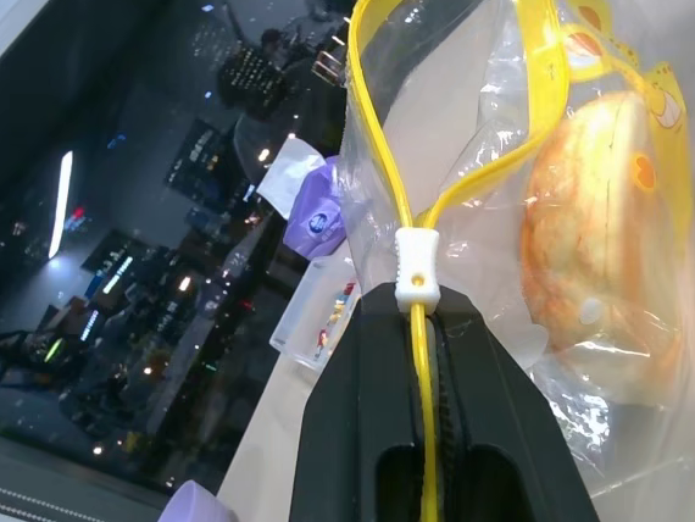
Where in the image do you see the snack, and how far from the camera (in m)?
(593,231), 0.136 m

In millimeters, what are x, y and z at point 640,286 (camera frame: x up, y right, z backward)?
(-8, 92, -149)

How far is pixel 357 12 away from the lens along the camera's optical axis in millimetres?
126

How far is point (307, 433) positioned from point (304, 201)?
0.56 meters

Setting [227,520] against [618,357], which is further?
[227,520]

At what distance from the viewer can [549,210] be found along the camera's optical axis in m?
0.14

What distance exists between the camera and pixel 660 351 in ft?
0.51

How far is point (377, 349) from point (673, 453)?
0.448ft

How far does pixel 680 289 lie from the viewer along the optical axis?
17.3cm

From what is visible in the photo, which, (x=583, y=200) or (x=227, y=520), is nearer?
(x=583, y=200)

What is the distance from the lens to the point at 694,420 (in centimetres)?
15.1

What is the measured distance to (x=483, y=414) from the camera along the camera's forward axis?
0.204 ft

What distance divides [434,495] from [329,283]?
18.91 inches

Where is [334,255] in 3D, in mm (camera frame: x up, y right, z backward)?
(6, -16, -606)

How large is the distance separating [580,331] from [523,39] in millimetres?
85

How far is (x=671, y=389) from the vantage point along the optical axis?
153 millimetres

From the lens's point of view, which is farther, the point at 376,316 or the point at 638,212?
the point at 638,212

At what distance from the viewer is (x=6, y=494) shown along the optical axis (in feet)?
2.20
